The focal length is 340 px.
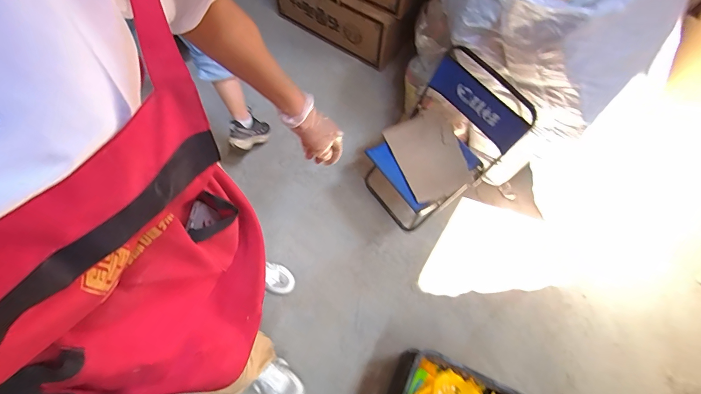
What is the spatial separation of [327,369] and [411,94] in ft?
3.657

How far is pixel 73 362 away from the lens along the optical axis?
0.364 m

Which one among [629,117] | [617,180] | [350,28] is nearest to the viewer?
[629,117]

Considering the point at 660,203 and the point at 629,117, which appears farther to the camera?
the point at 660,203

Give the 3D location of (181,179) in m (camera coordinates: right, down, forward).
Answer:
(-0.140, -0.015, 0.283)

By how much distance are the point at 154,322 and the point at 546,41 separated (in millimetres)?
1018

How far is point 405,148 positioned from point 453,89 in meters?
0.244

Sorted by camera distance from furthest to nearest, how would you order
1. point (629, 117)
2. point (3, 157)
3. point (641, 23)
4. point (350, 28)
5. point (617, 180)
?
point (350, 28) → point (617, 180) → point (629, 117) → point (641, 23) → point (3, 157)

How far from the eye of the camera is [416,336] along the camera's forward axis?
1208 mm

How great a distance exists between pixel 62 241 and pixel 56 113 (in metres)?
0.073

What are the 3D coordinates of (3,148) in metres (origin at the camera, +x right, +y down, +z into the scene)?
(-0.161, -0.022, 0.159)

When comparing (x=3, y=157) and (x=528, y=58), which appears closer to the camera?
(x=3, y=157)

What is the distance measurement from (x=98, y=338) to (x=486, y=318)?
1.179 metres

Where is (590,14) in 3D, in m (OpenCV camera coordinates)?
(0.552, -0.421, 0.788)

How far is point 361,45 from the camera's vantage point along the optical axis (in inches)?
63.45

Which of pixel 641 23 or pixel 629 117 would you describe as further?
pixel 629 117

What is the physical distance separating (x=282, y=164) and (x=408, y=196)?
2.008 ft

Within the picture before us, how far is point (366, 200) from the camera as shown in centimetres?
142.9

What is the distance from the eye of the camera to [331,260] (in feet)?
4.339

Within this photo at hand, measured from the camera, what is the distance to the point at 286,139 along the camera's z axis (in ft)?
4.853

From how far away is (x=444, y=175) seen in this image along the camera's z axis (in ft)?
3.723

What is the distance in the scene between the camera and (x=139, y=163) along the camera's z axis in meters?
0.223

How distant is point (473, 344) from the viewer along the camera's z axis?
1.191 meters
